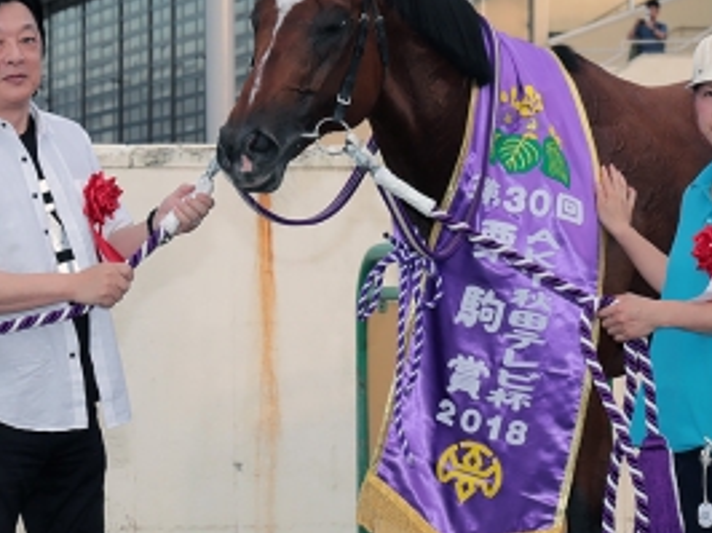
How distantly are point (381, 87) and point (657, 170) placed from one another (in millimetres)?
889

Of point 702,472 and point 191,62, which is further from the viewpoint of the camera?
point 191,62

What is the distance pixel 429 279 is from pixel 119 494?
4143mm

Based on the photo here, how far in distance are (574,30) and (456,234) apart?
20204mm

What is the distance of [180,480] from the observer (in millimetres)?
9399

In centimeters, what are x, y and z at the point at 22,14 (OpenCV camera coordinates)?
(-77, -58, 495)

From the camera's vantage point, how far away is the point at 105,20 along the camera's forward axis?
106ft

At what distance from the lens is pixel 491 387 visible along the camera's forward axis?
5.38 metres

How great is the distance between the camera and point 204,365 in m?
9.41

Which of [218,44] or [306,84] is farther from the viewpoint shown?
[218,44]

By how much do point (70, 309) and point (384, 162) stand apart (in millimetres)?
1040

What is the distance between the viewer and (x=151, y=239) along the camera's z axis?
502 cm

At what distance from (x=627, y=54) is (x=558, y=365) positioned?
19.5 metres

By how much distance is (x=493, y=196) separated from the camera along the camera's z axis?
5333 mm

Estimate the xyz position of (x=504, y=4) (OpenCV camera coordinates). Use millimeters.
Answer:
(1738, -3071, 25158)

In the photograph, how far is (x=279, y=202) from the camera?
9.60m

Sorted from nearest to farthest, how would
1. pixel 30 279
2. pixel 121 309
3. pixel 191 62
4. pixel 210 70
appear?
pixel 30 279, pixel 121 309, pixel 210 70, pixel 191 62

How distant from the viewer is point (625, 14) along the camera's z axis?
25.5 m

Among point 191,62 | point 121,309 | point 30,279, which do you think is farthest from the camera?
point 191,62

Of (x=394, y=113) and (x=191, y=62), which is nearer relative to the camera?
(x=394, y=113)

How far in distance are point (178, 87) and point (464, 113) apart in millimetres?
23992

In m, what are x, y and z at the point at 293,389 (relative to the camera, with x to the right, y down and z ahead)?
(-0.28, 0.55, 9.51)

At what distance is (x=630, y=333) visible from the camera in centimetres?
479
